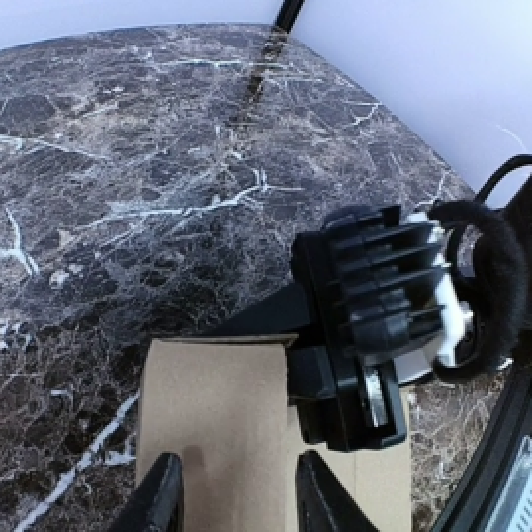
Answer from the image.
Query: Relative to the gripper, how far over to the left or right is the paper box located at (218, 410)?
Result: 0.008 m left
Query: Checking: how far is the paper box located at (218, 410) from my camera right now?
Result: 0.120 m
